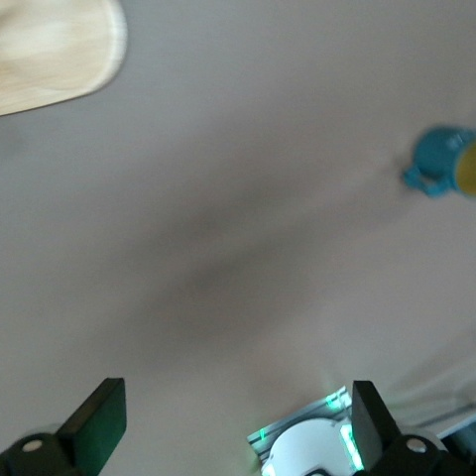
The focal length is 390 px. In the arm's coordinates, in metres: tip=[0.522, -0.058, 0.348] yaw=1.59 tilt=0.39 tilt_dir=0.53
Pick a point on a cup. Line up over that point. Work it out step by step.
Cup: pixel (452, 163)
Where the gripper would land: (199, 179)
Offset right in the image ≈ 0.286 m
Offset up in the image ≈ 0.021 m
Image right, in the arm's axes = (cos(yaw), sin(yaw)) = (cos(1.59), sin(1.59)) = (-0.019, 1.000)
Image up, in the arm's axes = (-sin(yaw), cos(yaw)) = (-1.000, -0.019)
Move = offset right × image right + offset up × image up = 0.286 × (-0.019, 1.000) + 0.021 × (-1.000, -0.019) = (-0.026, 0.286) m
Goal = tip + move = (0.522, -0.058) + (-0.026, 0.286) = (0.496, 0.228) m
Length of the move = √((-0.026)² + 0.286²) = 0.287 m
Lined up already (within 0.02 m)? 0.287 ≥ 0.02, so no
